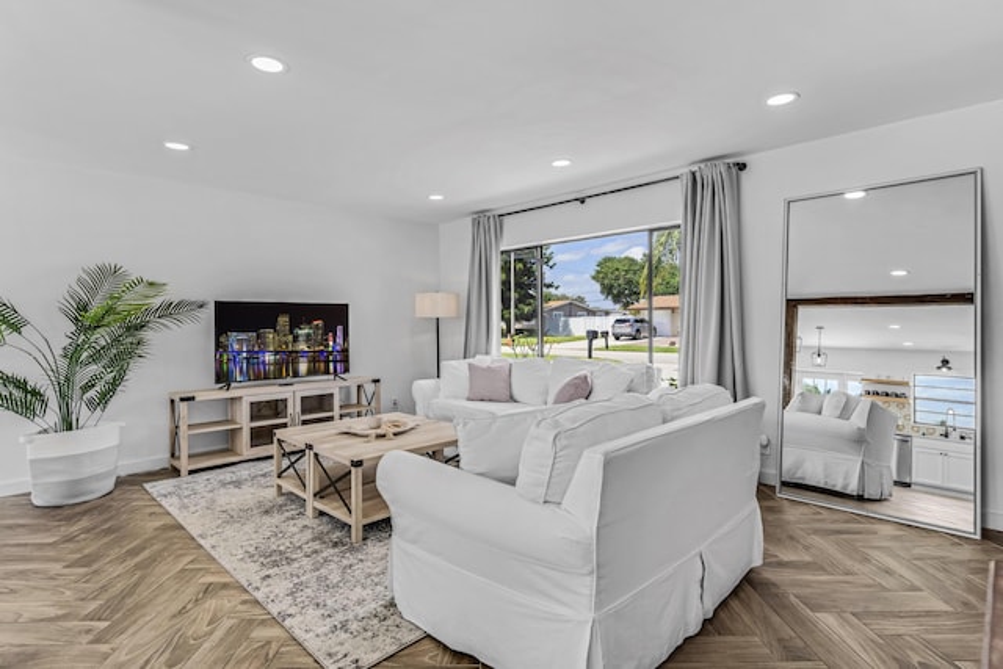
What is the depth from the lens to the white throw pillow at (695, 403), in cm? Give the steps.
Opposite edges: (660, 412), (729, 392)
True span parallel to the image plane ≈ 32.0 cm
Span in the image = √((729 − 660)² + (412 − 392)²) = 72 px
Focal length ≈ 520 px
Depth = focal length × true span / span in the image = 520 × 32.0 / 72 = 231.1 cm
